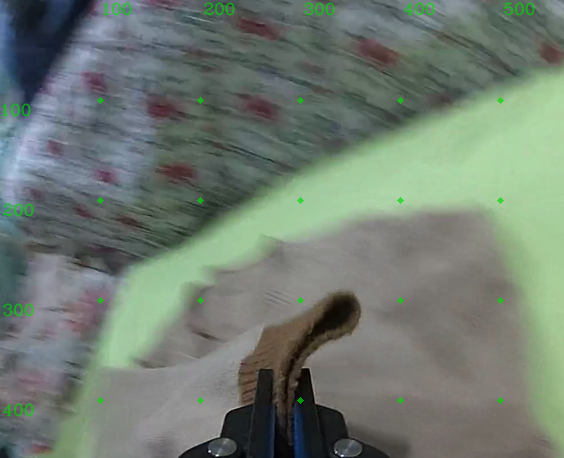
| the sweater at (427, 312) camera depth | 21.1cm |
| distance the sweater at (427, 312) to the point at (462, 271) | 3.6cm |
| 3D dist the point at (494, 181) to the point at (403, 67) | 15.1cm |
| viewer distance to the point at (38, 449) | 46.5cm |
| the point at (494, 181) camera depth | 24.9cm |
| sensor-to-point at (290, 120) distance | 38.5cm |
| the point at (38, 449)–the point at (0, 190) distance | 53.7cm |
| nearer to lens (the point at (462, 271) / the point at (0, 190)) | the point at (462, 271) |
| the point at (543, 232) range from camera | 19.7cm |
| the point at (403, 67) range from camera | 31.9cm |
